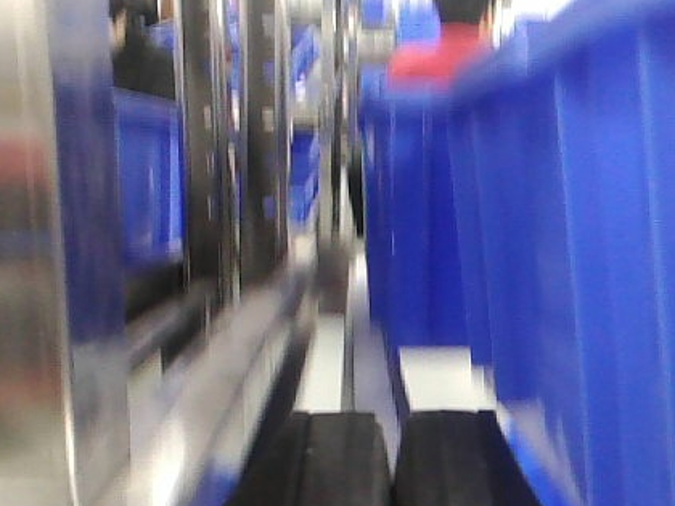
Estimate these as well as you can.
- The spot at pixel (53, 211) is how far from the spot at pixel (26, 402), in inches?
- Around 2.1 in
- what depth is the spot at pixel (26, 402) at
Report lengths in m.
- Around 0.223 m
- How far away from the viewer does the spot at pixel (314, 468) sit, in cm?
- Around 9.4 cm
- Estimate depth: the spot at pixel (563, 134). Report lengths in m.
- Around 0.241 m
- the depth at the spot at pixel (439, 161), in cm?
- Around 50.6 cm
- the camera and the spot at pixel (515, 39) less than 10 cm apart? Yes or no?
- No
